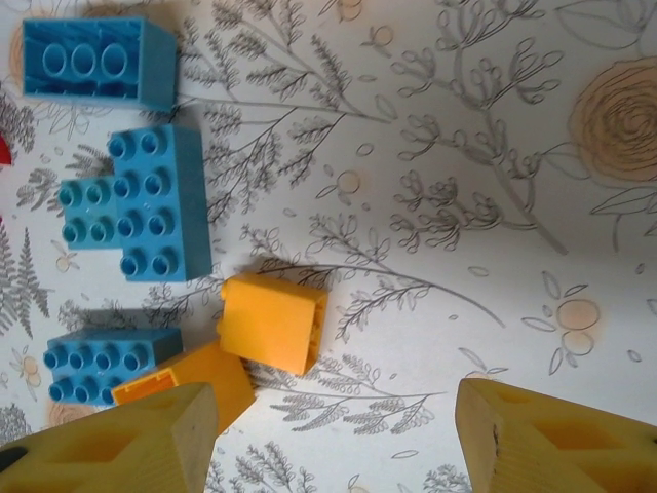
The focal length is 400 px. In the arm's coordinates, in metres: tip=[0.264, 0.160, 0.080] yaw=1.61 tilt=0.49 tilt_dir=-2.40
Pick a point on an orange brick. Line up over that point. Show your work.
Orange brick: pixel (272, 321)
Where the gripper would land: (391, 324)
Error right in the image ≈ -0.043 m
Error up in the image ≈ 0.002 m
Image right, in the arm's axes = (cos(yaw), sin(yaw)) = (cos(1.61), sin(1.61)) = (-0.039, 0.999)
Image up, in the arm's axes = (-sin(yaw), cos(yaw)) = (-0.999, -0.039)
Move = error right · image right + error up · image up = -0.043 · (-0.039, 0.999) + 0.002 · (-0.999, -0.039) = (0.000, -0.043) m
Goal = tip + move = (0.264, 0.160) + (0.000, -0.043) = (0.264, 0.117) m
Length of the move = √(0.000² + (-0.043)²) = 0.043 m
Lined up already (within 0.02 m)? 0.043 ≥ 0.02, so no
